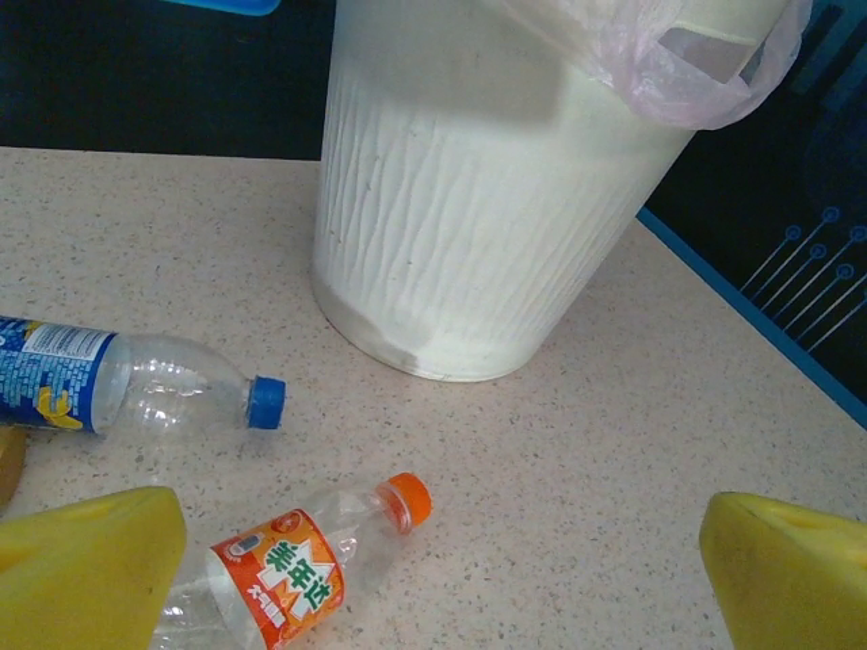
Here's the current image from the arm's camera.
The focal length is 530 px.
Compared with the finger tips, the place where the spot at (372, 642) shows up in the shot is lower.
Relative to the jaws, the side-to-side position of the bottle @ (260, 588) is 8cm left.
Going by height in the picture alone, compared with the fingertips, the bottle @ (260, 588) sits lower.
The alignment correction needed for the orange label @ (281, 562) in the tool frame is 7cm left and 12cm down.
